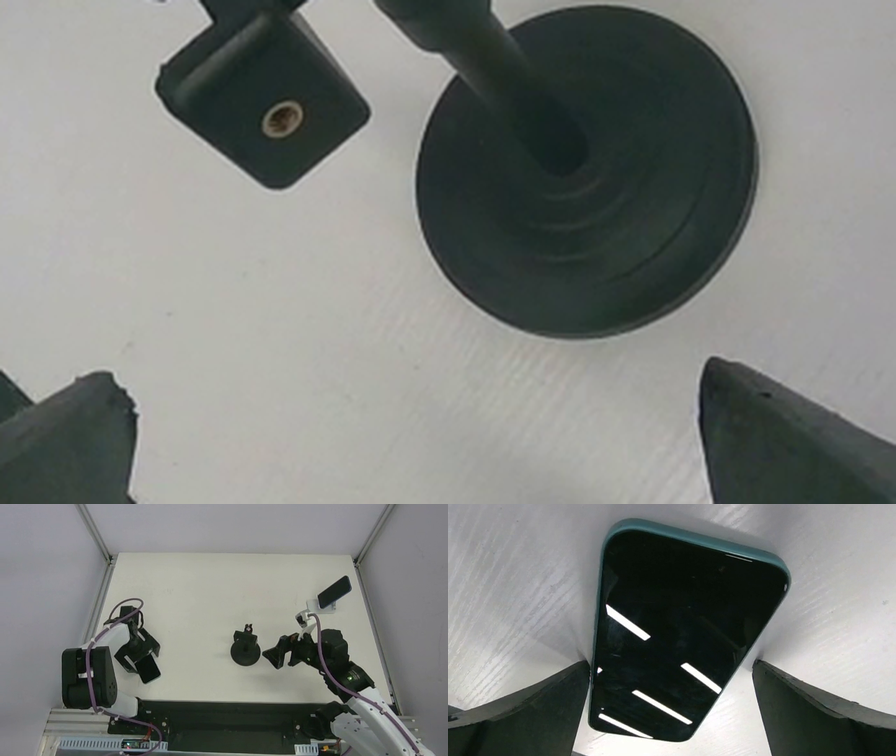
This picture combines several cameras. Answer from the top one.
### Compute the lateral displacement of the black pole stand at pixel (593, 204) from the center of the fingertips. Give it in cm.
5.3 right

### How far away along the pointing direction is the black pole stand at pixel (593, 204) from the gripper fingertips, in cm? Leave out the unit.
13.2

